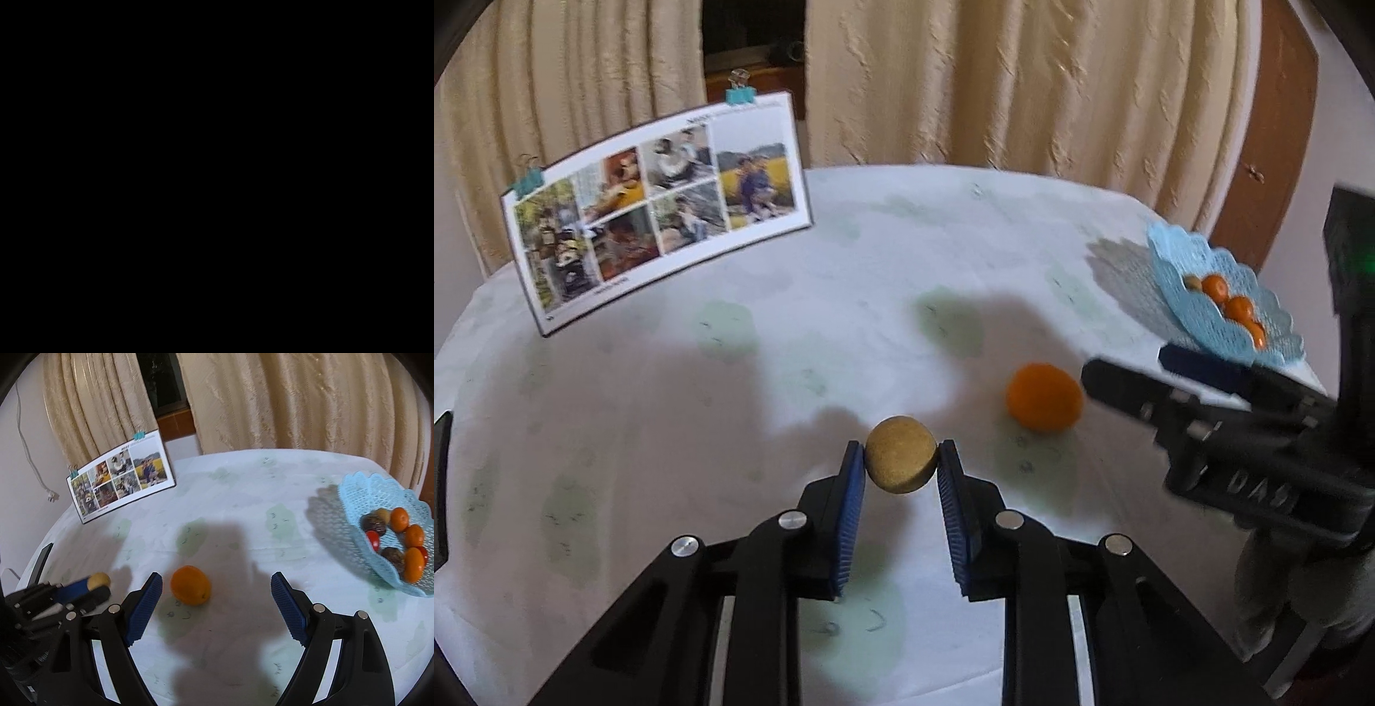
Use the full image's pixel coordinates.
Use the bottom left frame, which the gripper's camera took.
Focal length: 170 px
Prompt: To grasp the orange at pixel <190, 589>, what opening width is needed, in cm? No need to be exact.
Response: 4cm

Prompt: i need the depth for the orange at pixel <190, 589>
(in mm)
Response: 143mm

